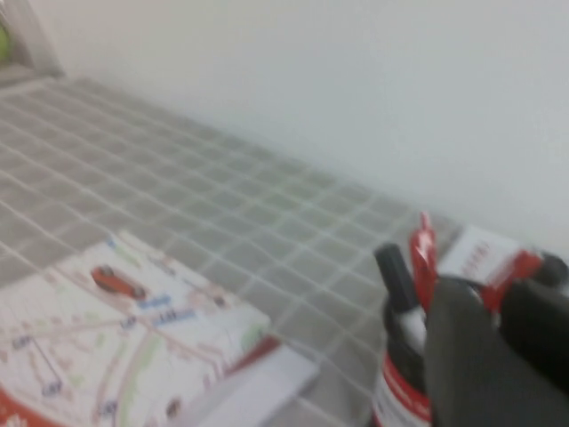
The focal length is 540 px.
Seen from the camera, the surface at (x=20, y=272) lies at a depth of 47 centimeters.
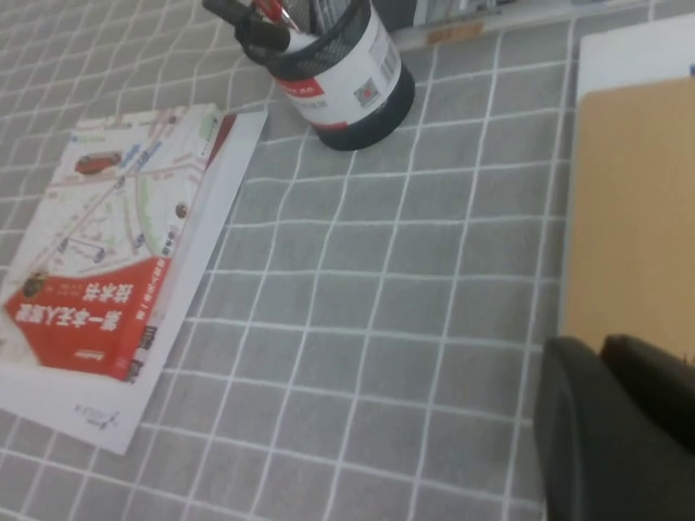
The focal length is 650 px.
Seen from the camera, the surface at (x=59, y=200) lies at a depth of 61 centimeters.
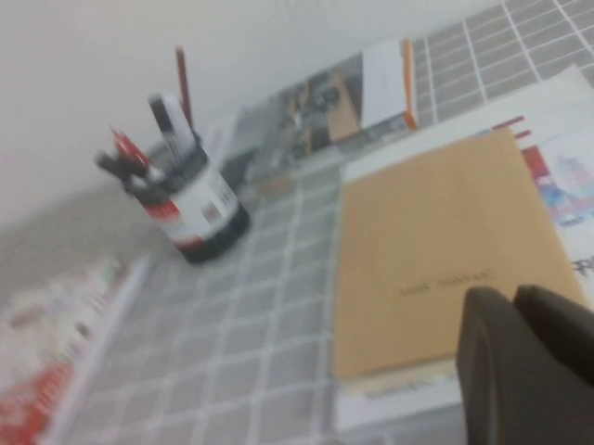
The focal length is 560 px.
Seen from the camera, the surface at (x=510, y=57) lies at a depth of 58 centimeters.
